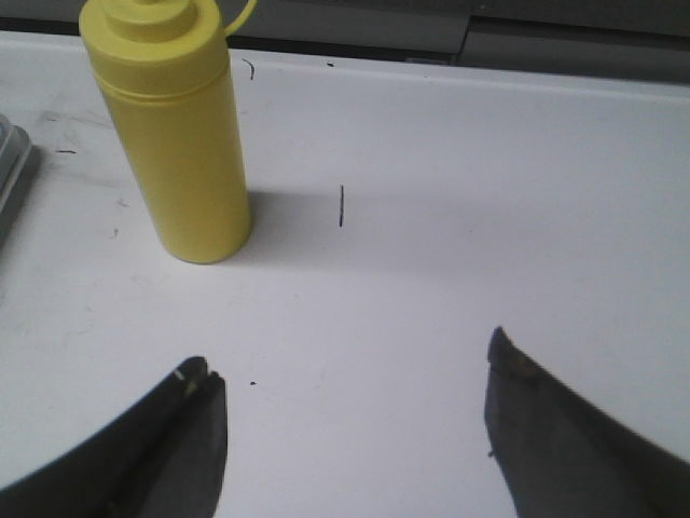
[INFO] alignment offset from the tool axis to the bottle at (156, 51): 0.081m left / 0.069m up
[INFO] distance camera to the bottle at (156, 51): 0.223m
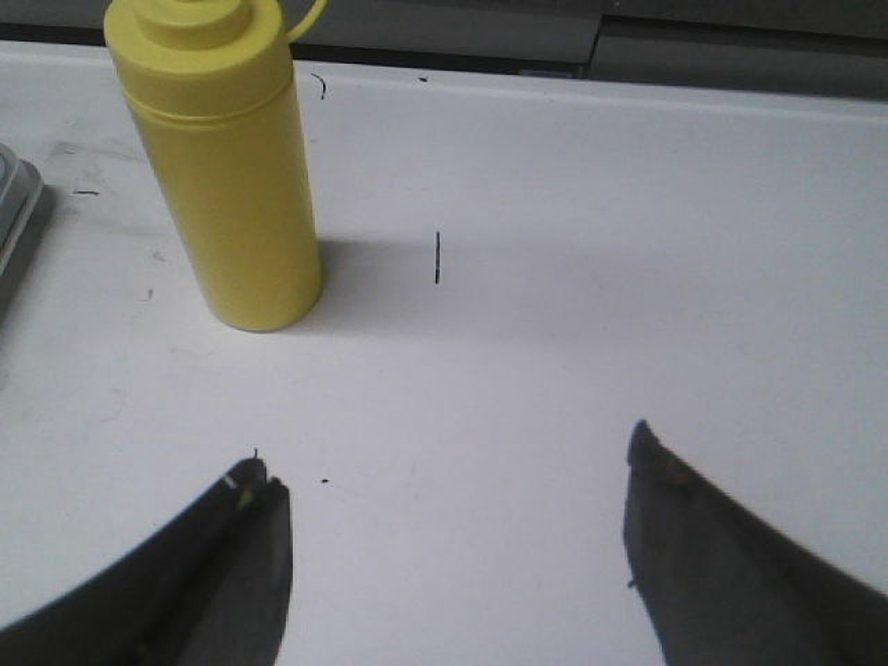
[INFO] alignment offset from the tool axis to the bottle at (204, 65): 0.082m left / 0.069m up
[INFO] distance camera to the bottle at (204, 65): 0.227m
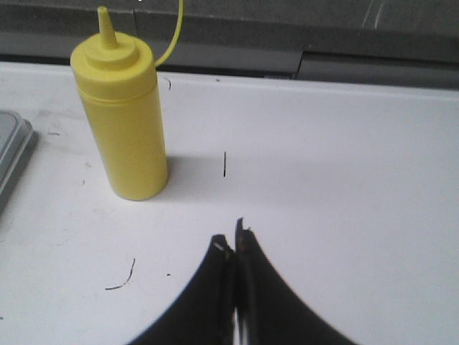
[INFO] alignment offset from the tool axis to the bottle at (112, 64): 0.086m left / 0.049m up
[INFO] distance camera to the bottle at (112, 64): 0.252m
